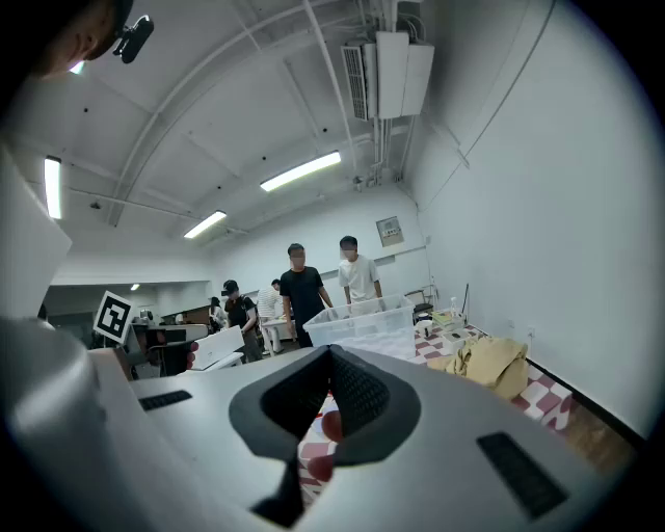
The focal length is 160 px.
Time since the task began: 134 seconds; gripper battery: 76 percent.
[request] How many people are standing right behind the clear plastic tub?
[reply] Two people
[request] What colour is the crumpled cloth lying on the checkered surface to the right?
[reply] The crumpled cloth is tan.
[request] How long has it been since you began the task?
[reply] It has been 134 seconds since I began the task.
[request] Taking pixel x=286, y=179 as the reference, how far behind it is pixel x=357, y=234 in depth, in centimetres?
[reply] About 119 centimeters
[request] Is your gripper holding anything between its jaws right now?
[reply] No, I don't see any object held between my gripper's black jaws.
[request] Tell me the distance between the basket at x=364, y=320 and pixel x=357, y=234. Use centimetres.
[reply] About 266 centimeters
